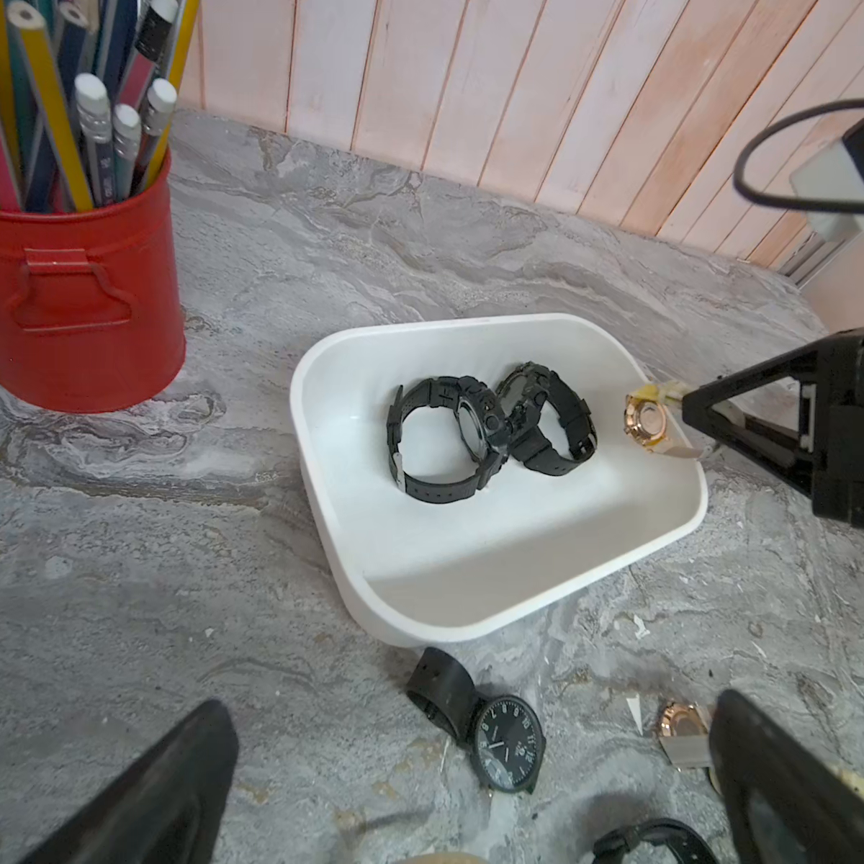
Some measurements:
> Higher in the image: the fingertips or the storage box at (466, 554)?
The storage box at (466, 554)
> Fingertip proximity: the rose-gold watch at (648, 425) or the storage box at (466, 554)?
The storage box
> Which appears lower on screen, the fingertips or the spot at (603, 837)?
The spot at (603, 837)
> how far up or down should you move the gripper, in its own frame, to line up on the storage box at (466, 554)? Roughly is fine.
Down by 10cm
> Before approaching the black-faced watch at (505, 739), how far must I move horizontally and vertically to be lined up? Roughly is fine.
Right by 2cm, down by 14cm
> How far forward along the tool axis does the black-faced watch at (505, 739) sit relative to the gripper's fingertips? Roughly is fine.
9cm
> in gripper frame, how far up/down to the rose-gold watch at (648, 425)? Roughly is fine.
Down by 4cm
